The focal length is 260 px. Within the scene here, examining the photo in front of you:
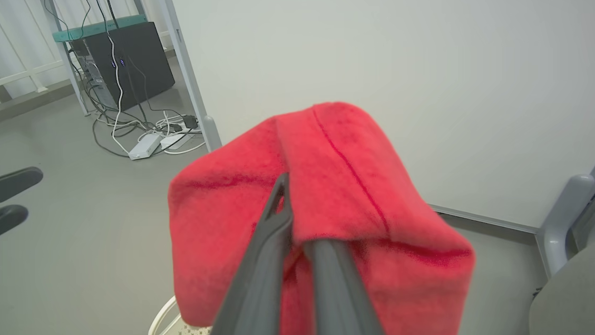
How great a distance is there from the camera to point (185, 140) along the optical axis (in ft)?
4.129

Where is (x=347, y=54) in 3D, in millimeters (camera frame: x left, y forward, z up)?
(-105, 541, 239)

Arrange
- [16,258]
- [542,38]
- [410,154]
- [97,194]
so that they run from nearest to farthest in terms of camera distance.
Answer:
[542,38] → [410,154] → [16,258] → [97,194]

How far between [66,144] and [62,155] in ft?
0.438

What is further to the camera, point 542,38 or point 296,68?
point 296,68

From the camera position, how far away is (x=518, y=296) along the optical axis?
0.527 meters

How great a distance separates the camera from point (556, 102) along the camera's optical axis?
422 millimetres

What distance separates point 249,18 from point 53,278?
85.5 cm

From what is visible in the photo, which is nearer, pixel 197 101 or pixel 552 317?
pixel 552 317

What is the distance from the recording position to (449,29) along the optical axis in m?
0.437

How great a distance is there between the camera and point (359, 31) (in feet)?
1.657

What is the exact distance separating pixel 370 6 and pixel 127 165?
3.699ft

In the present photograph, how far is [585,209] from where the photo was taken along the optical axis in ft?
1.649

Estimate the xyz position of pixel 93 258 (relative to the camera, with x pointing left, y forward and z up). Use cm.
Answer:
(58.2, 71.9, -25.9)

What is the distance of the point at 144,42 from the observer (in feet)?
5.623

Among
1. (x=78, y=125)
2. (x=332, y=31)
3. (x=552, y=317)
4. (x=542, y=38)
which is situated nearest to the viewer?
(x=552, y=317)

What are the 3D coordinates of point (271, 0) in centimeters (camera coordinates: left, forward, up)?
(5.6, 54.7, 36.0)

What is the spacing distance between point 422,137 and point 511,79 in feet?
0.616

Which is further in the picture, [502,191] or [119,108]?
[119,108]

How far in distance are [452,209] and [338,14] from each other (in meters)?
0.530

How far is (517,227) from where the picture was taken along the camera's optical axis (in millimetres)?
588

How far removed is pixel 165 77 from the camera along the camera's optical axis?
1.896 meters

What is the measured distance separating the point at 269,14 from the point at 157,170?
79.8 cm
